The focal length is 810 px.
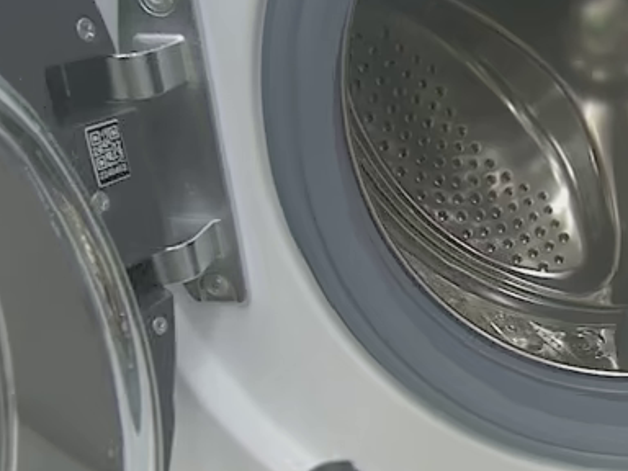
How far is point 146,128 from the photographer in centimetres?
32.8

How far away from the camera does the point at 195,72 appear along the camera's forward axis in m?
0.33

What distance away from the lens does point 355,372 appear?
387 mm

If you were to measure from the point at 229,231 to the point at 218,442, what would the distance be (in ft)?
0.36

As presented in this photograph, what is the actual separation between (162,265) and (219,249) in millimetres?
29

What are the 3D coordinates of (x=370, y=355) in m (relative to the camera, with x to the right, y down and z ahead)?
(0.026, 0.056, 0.382)

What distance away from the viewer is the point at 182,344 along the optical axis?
1.293 feet

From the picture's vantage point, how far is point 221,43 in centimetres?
33.5

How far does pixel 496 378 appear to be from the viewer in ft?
1.23

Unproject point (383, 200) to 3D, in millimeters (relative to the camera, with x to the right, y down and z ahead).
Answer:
(31, -15, 370)

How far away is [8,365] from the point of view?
0.898ft

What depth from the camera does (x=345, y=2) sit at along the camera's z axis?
32.0cm

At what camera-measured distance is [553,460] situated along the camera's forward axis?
38.6cm

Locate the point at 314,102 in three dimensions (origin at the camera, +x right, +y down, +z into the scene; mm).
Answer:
(2, -51, 335)
